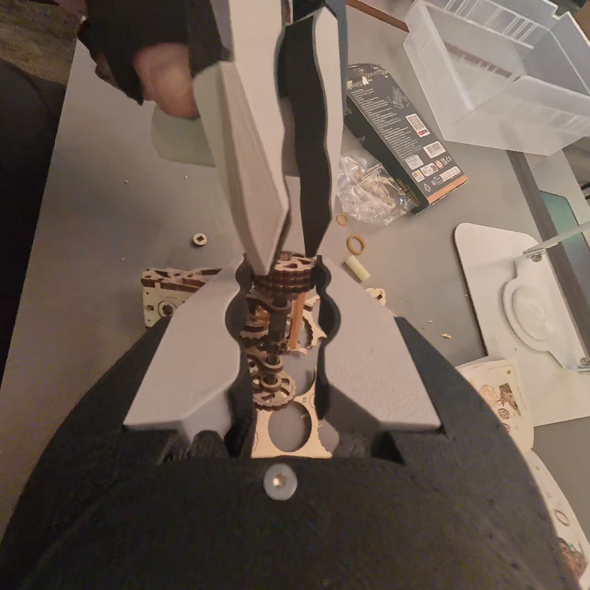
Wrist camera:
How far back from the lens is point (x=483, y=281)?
Close to 333 millimetres.

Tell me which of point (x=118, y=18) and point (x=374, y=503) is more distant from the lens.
Point (x=118, y=18) lies farther out.

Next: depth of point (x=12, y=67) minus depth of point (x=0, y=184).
That's about 43 millimetres.

